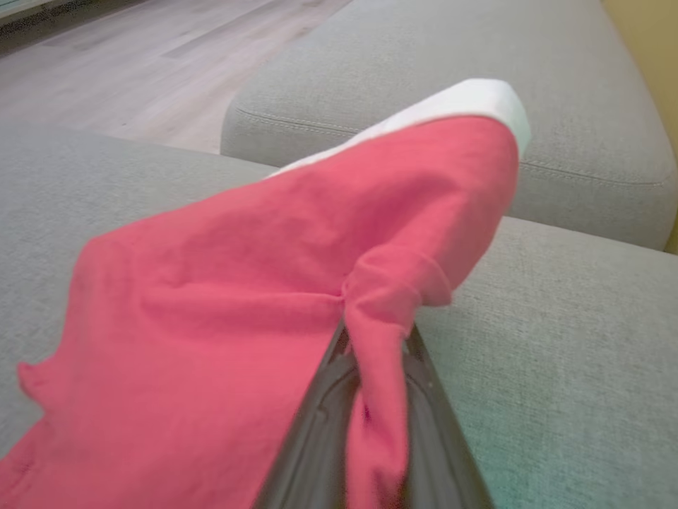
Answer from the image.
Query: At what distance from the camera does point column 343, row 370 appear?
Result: Roughly 7.5 centimeters
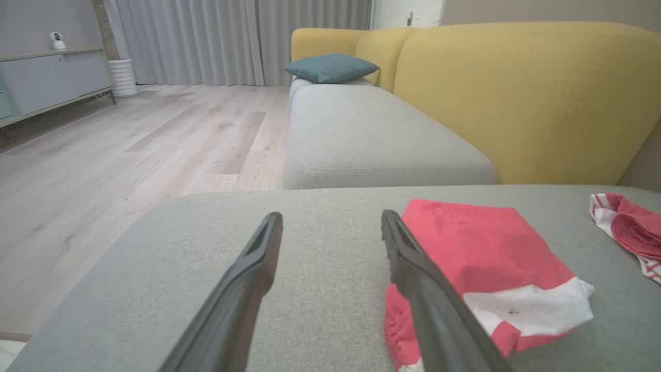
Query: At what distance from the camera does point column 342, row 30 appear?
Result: Roughly 252.4 centimeters
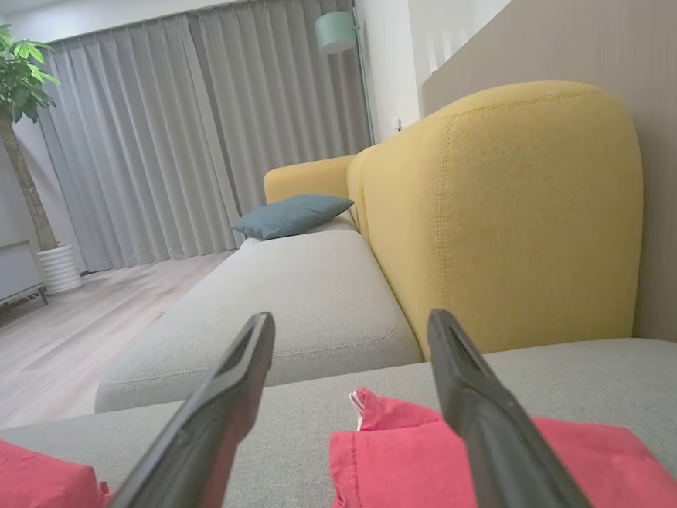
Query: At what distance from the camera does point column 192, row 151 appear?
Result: Roughly 371.3 centimeters
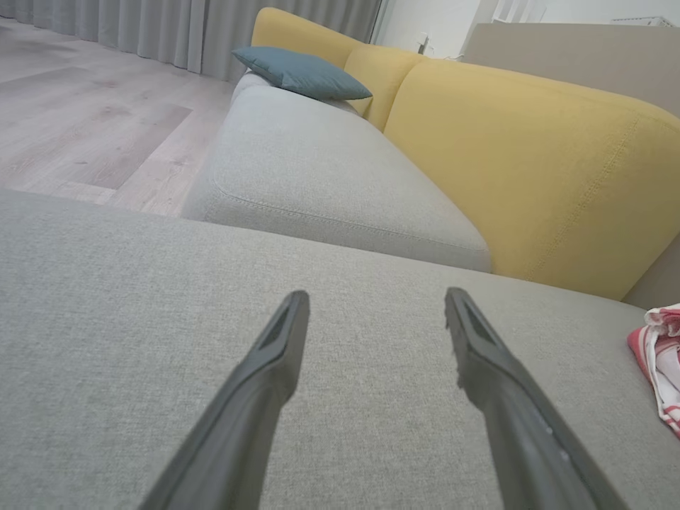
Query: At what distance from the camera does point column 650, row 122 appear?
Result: Roughly 52.0 centimeters
